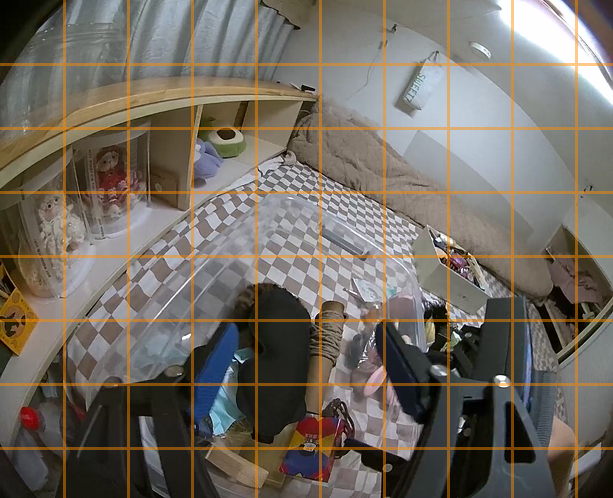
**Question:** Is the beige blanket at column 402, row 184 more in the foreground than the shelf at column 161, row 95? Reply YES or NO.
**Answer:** NO

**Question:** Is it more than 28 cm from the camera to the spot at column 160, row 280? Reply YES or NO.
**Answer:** YES

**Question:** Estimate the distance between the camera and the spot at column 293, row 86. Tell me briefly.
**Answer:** It's about 94.6 cm away.

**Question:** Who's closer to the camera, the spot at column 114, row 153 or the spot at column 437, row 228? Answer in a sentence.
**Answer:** It looks like the spot at column 114, row 153 is nearer.

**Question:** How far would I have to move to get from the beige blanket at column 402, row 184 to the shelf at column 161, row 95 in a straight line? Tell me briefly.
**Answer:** Roughly 107.6 cm in a straight line.

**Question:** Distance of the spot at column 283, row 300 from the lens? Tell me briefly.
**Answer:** I'd say 37.1 cm.

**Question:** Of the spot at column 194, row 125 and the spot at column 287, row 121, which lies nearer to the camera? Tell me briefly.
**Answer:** The spot at column 194, row 125 is nearer.

